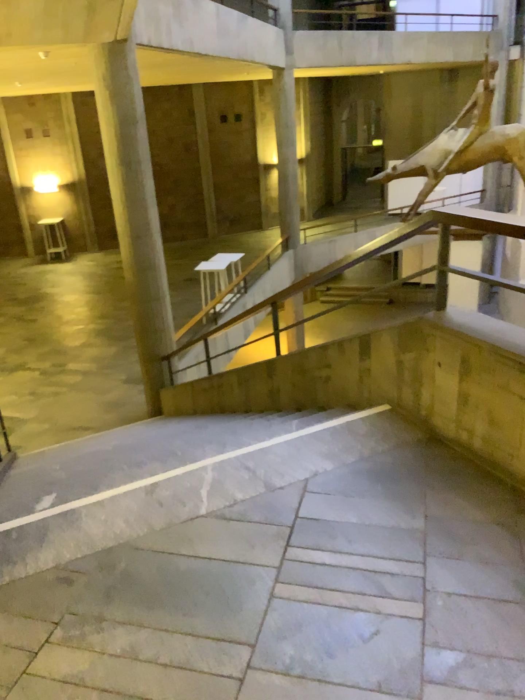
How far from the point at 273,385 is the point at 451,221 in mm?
2076

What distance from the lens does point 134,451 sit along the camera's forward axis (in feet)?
11.7

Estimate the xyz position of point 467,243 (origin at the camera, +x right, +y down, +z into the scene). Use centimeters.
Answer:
(85, -41, 242)

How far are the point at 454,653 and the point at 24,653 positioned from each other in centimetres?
119

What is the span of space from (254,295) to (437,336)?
1.90m

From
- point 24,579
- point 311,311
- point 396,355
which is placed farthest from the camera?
point 311,311

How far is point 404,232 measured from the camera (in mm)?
2721

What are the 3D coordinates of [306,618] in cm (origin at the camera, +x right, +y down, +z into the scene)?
(13, 80, 171)

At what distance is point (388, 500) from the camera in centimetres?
219

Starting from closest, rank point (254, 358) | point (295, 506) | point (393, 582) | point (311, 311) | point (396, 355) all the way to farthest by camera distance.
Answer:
point (393, 582), point (295, 506), point (396, 355), point (311, 311), point (254, 358)

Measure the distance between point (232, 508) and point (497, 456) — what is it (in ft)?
3.39

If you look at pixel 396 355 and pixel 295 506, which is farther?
pixel 396 355

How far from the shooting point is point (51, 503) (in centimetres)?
236

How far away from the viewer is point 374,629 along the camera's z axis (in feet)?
5.43

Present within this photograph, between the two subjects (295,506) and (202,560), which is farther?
(295,506)

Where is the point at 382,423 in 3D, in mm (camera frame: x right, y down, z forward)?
(563, 378, 2711)

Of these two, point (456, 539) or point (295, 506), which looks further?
point (295, 506)

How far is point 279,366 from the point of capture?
4.09 meters

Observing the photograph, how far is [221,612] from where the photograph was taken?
174cm

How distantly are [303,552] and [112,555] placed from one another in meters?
0.66

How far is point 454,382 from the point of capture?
94.3 inches

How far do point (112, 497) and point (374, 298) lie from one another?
1.64 m

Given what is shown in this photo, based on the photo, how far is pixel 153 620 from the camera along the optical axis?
1735 millimetres
